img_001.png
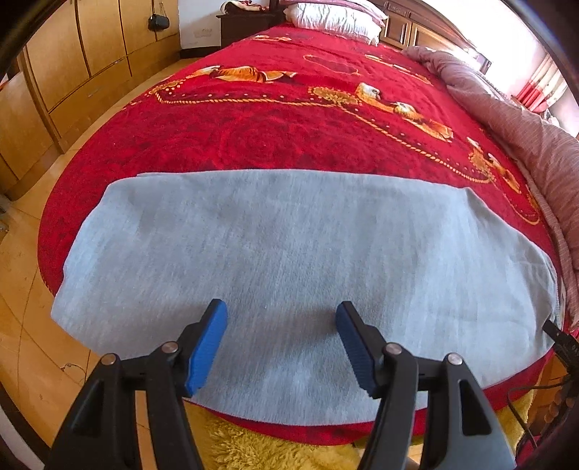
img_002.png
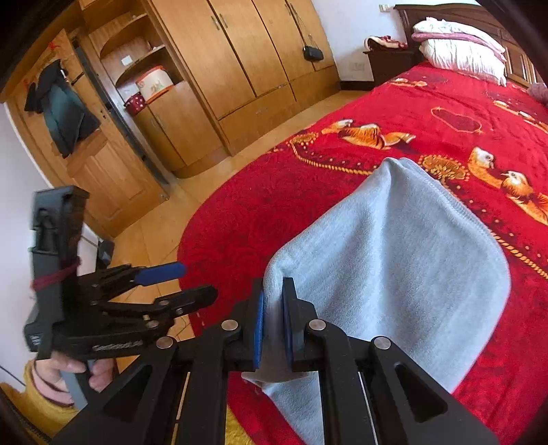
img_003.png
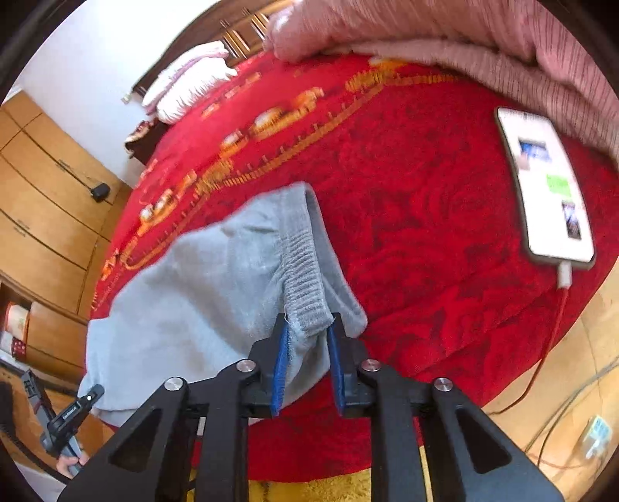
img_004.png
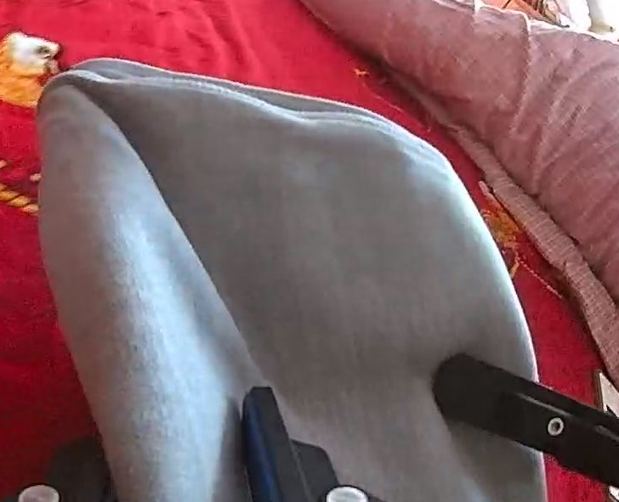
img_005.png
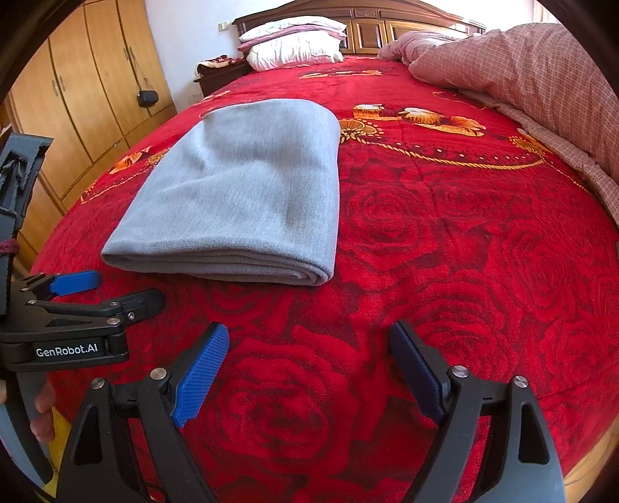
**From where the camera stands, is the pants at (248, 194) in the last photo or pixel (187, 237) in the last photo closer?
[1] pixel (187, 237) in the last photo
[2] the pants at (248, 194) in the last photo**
[1]

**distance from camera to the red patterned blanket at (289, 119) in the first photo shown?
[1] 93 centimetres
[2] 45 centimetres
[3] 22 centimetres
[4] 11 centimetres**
[3]

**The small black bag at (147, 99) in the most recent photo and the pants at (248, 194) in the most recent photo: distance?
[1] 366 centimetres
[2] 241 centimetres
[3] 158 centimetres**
[2]

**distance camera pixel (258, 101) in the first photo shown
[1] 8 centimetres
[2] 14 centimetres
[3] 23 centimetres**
[3]

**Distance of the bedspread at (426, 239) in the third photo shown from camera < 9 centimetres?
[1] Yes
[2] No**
[2]

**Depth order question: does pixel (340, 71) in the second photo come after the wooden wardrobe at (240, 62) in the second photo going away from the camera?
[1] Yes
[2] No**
[1]

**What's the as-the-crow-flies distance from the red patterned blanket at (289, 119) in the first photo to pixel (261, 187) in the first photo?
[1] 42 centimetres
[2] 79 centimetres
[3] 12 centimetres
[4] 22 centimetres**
[3]

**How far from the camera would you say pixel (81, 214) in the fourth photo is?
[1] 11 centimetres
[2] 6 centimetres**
[1]

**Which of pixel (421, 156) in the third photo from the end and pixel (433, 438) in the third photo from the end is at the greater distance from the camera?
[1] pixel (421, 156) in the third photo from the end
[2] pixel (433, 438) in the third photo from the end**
[1]

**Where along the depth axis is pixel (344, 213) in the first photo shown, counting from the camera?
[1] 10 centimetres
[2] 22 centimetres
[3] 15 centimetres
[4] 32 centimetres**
[3]

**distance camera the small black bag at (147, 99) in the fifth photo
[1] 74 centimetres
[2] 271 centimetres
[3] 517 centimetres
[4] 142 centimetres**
[4]

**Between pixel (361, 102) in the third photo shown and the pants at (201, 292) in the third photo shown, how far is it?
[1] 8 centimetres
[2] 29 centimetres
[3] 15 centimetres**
[2]

